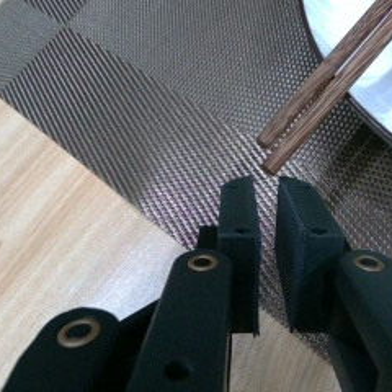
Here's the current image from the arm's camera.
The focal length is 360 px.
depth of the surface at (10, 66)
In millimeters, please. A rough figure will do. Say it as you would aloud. one hundred ninety-four millimetres
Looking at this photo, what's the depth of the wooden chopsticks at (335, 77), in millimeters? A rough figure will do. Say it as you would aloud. eighty-seven millimetres
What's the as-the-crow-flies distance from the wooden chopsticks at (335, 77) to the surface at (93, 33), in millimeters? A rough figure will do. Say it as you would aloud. one hundred forty-one millimetres
